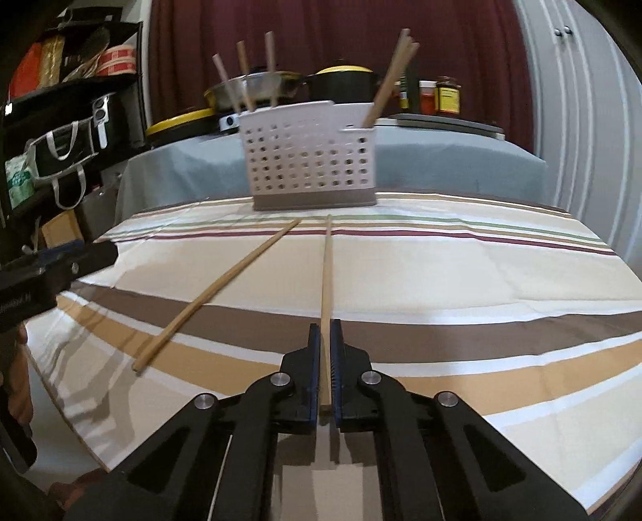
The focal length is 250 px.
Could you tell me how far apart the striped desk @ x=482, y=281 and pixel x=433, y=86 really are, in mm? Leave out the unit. 659
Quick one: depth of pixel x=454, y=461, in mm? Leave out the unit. 41
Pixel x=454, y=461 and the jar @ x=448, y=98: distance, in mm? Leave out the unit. 714
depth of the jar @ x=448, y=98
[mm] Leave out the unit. 462
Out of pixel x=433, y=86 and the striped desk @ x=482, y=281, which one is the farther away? pixel x=433, y=86
